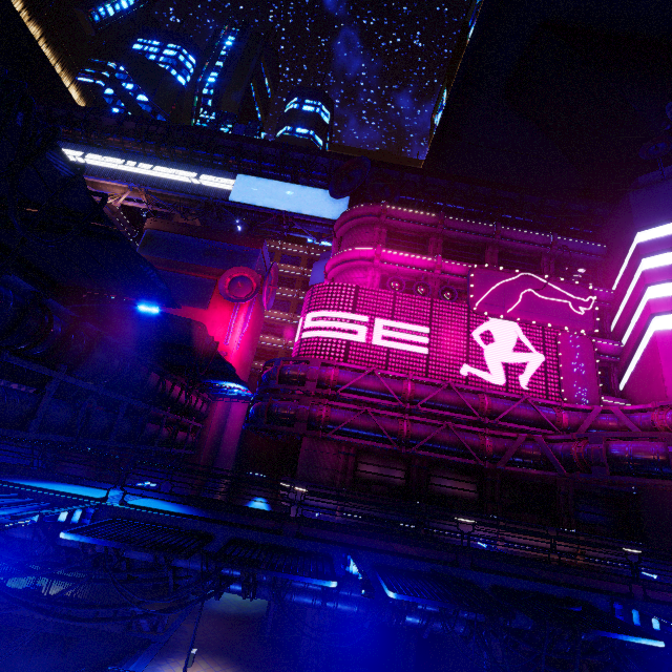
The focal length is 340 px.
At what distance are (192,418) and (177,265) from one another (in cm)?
1767

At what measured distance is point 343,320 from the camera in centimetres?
2448

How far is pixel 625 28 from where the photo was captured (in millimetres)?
39406

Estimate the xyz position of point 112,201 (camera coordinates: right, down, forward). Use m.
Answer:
(-26.02, -15.74, 39.19)

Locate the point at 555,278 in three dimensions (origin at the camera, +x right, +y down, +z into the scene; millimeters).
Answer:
(17554, -4567, 26812)

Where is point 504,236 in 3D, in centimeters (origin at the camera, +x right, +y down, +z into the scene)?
(1481, -872, 2953)

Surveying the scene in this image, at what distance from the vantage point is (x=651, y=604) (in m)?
9.72

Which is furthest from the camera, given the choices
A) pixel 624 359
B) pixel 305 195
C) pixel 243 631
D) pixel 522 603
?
pixel 305 195

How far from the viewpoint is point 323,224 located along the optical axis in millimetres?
37906

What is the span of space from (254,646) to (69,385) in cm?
1853

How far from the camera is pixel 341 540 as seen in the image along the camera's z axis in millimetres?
11414

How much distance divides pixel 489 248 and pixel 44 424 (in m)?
31.6

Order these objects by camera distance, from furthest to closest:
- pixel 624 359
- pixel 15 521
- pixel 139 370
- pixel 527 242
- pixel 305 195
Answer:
pixel 305 195, pixel 527 242, pixel 624 359, pixel 139 370, pixel 15 521

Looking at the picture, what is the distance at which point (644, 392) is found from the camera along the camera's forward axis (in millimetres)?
23609

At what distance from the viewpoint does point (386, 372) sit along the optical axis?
71.4ft

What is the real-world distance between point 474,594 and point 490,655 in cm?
149

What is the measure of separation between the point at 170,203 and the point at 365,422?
113ft

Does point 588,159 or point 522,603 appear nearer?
point 522,603

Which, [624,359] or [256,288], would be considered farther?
[256,288]

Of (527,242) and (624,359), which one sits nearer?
(624,359)

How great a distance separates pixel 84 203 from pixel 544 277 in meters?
29.5

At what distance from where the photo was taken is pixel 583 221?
3962cm

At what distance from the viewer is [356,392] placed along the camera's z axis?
71.5 ft
